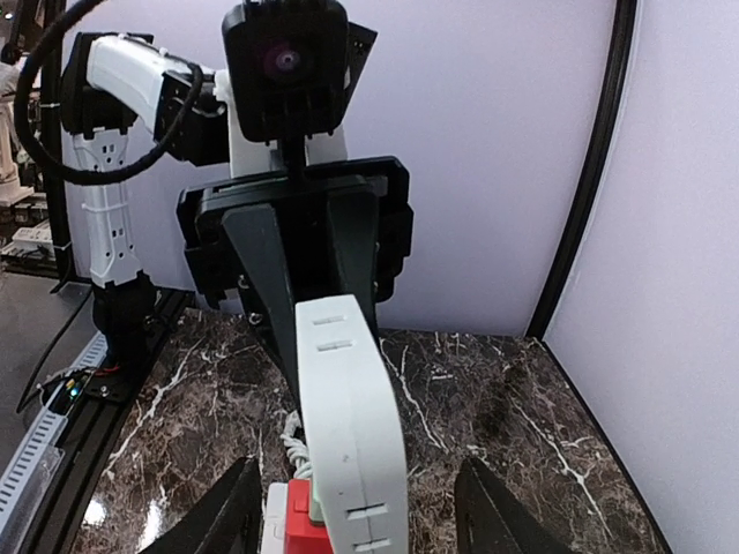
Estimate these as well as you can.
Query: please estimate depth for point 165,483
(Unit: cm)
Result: approx. 37.1 cm
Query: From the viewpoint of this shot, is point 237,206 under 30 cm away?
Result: yes
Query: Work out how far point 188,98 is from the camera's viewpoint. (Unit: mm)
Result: approx. 219 mm
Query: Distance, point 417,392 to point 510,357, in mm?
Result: approx. 227 mm
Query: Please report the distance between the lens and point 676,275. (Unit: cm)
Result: approx. 45.8 cm
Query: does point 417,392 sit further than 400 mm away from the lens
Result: yes
